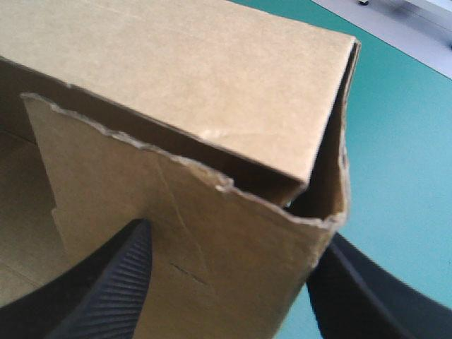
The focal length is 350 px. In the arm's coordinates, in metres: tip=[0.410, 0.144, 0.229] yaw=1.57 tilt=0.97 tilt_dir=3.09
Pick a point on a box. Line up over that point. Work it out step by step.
Box: pixel (191, 116)
Where the gripper would land: (229, 244)
Error right in the image ≈ -0.015 m
Error up in the image ≈ 0.021 m
Image right, in the arm's axes = (cos(yaw), sin(yaw)) = (cos(1.57), sin(1.57)) = (0.001, 1.000)
Image up, in the arm's axes = (-sin(yaw), cos(yaw)) = (-1.000, 0.001)
Move = error right × image right + error up × image up = -0.015 × (0.001, 1.000) + 0.021 × (-1.000, 0.001) = (-0.021, -0.015) m
Goal = tip + move = (0.410, 0.144) + (-0.021, -0.015) = (0.389, 0.129) m
Distance to move = √((-0.021)² + (-0.015)²) = 0.026 m
Lined up to begin with (within 0.02 m)? 0.026 ≥ 0.02, so no
